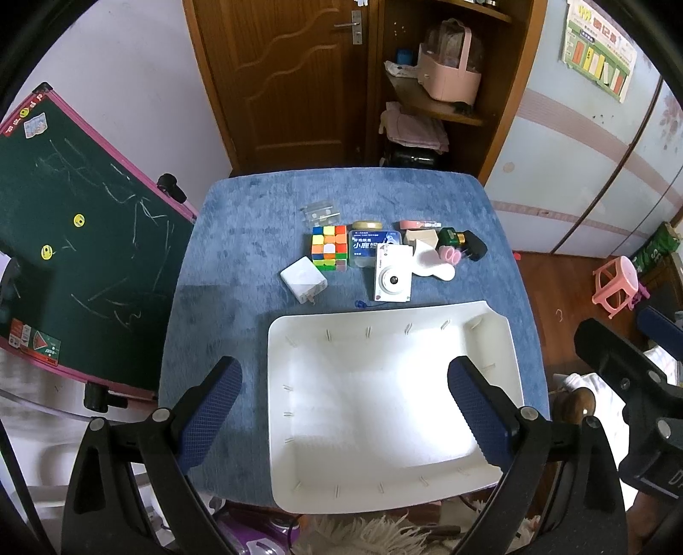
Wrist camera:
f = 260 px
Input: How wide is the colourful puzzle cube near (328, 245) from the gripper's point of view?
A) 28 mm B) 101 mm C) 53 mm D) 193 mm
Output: C
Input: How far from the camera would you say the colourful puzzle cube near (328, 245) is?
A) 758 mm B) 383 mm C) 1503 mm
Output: B
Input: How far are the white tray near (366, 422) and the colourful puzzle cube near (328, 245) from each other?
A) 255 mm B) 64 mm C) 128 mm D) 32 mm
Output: A
